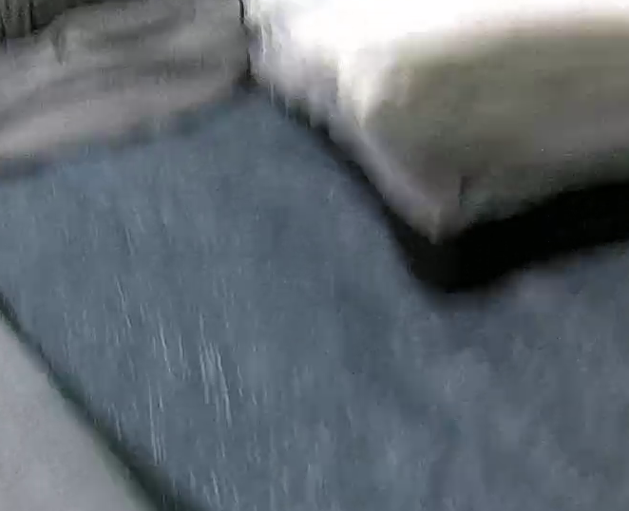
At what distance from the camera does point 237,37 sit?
0.533 m

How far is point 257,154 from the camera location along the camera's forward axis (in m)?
0.441

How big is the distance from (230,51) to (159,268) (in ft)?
0.872

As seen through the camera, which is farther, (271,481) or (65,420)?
(65,420)

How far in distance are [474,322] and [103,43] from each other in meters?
0.468

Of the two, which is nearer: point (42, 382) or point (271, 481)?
point (271, 481)

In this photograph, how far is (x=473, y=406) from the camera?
0.768ft

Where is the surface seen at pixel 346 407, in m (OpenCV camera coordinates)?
(0.014, 0.065, 0.247)

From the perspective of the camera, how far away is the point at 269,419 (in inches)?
9.82

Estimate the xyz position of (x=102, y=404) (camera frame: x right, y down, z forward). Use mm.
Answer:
(-108, 74, 277)

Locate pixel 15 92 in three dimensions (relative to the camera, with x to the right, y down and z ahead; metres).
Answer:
(-0.290, -0.185, 0.532)

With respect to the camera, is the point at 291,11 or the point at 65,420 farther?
the point at 291,11

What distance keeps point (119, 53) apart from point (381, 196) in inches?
13.39

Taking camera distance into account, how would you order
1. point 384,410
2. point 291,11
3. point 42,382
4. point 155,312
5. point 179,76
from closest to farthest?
point 384,410 < point 42,382 < point 155,312 < point 291,11 < point 179,76

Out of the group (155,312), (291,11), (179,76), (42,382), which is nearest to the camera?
(42,382)

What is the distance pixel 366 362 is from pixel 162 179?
0.817ft

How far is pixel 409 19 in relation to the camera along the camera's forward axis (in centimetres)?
21.6

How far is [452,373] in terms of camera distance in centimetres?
25.0

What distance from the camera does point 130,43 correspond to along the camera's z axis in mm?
552

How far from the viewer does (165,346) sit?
30.1cm

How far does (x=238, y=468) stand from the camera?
0.759ft

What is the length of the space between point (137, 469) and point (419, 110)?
193 mm

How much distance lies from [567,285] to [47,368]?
286mm
